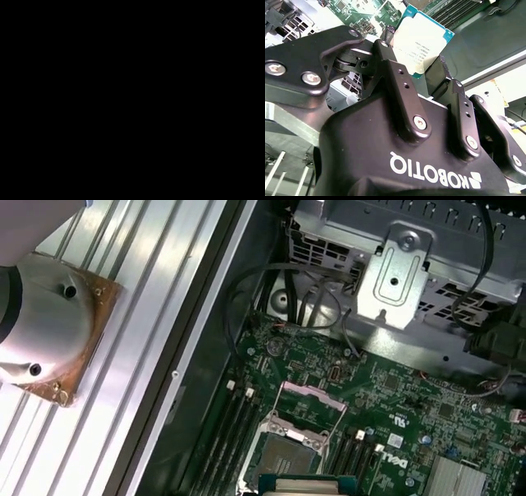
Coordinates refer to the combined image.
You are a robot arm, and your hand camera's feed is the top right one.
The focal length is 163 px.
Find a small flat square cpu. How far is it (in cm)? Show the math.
Position in the image: (422, 45)
Endpoints: (395, 28), (436, 56)
Size in the image = √((436 − 395)² + (56 − 28)²) = 50 px
Actual size ≈ 4.1 cm
Depth = focal length × actual size ÷ size in the image = 163 × 4.1 ÷ 50 = 13.4 cm
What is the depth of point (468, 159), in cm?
6.6
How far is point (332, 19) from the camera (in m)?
0.317
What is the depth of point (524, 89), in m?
0.437
